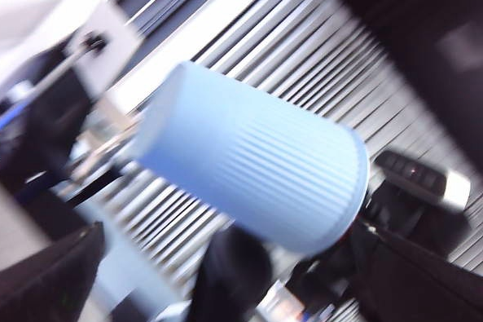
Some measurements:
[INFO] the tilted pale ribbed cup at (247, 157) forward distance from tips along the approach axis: 0.056 meters
